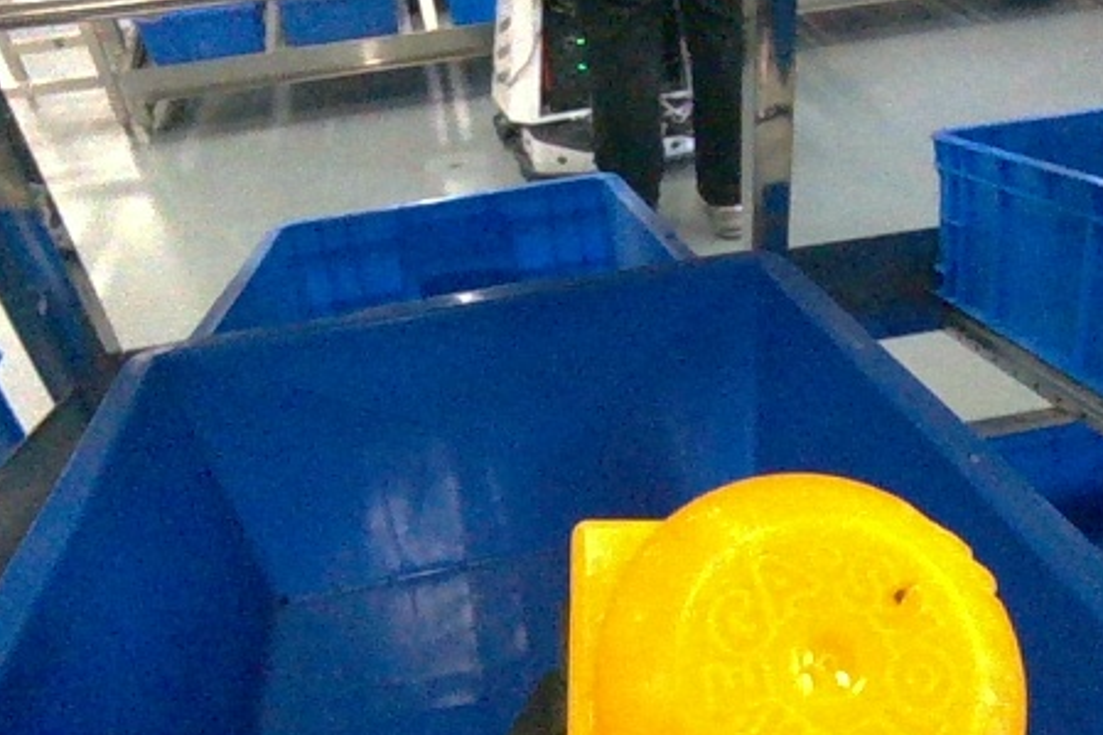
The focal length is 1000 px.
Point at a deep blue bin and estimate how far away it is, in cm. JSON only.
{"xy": [325, 269], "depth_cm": 93.4}
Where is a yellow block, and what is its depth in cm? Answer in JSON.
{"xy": [799, 682], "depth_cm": 6.4}
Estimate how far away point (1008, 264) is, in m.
0.893
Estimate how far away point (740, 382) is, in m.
0.589
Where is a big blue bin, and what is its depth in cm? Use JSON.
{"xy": [268, 628], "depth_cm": 58.5}
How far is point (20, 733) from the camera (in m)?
0.311
